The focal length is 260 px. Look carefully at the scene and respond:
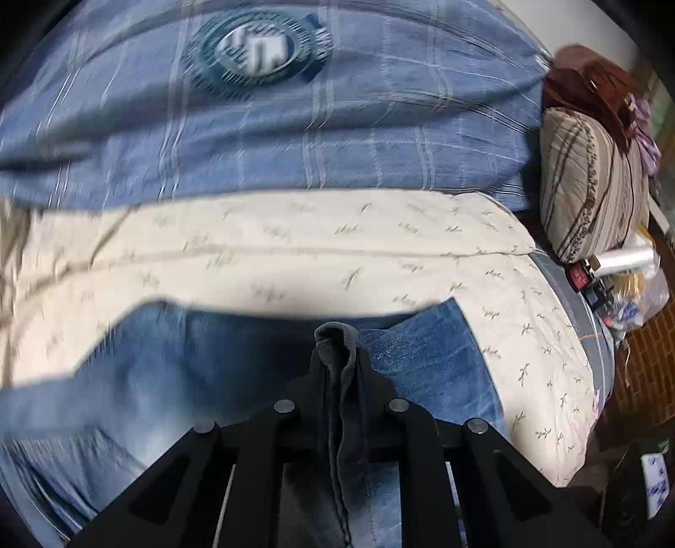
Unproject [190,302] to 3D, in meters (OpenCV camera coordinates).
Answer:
(-0.112, 0.009, 0.176)

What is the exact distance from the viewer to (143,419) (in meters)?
0.106

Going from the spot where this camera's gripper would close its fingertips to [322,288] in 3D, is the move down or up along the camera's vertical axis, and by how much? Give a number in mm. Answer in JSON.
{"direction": "up", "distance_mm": 36}

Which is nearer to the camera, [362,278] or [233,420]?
[233,420]

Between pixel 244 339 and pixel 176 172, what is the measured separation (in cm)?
19.2

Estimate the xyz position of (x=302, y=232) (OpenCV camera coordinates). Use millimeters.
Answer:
(-31, -53, 233)

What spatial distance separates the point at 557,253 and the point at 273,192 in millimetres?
558

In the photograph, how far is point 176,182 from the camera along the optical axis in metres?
0.212

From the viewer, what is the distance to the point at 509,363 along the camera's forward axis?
218 millimetres

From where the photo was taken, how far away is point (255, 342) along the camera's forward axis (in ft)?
0.521

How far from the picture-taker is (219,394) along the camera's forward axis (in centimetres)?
13.4

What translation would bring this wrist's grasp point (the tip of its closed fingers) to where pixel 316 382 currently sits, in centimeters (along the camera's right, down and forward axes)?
(-0.7, -0.1, -4.0)

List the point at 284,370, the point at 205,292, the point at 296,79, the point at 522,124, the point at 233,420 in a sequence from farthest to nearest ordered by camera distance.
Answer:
the point at 522,124
the point at 296,79
the point at 205,292
the point at 284,370
the point at 233,420

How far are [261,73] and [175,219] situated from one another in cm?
17.2

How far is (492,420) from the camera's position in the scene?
153mm

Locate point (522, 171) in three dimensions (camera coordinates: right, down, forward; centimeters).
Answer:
(38.8, -24.8, 39.5)

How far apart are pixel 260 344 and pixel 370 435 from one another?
0.108m

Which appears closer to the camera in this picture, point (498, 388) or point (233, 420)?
point (233, 420)

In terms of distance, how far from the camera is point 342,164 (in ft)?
0.896

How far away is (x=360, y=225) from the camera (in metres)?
0.259

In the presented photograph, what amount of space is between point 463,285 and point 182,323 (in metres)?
0.262

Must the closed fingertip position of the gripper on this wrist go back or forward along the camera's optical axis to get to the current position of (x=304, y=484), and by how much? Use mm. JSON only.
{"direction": "back", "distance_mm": 20}

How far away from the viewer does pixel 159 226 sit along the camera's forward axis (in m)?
0.199

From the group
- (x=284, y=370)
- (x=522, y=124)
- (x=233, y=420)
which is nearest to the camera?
(x=233, y=420)

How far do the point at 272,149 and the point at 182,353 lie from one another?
0.714ft

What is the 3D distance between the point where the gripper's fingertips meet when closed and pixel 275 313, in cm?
7.6
